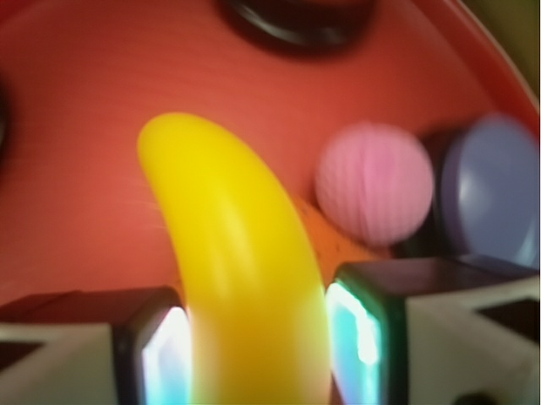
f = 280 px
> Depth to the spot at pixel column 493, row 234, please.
Depth: 3.8in.
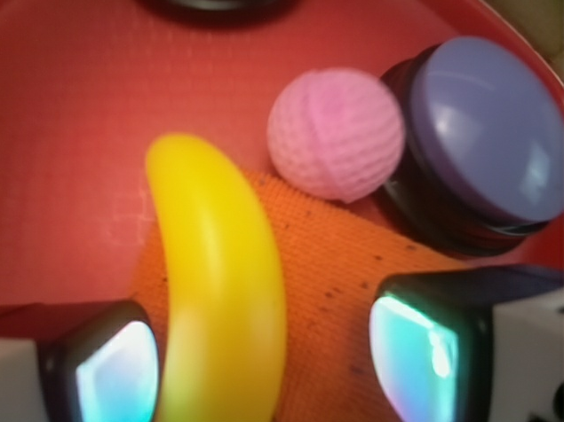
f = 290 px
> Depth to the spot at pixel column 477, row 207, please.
Depth: 3.6in.
